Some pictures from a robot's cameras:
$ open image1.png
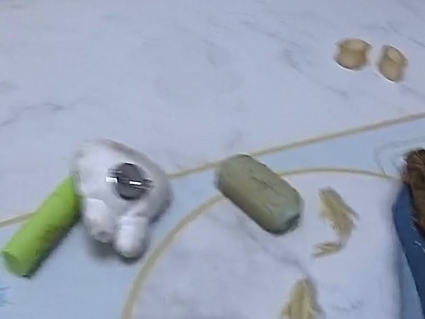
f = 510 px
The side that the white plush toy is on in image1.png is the left.
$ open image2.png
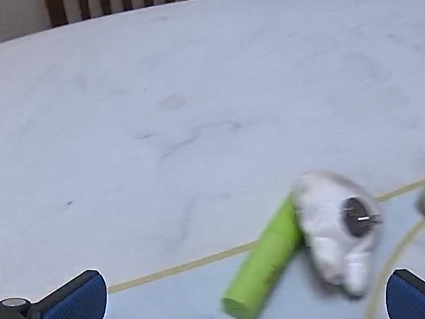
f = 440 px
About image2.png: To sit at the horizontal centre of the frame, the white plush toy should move left.
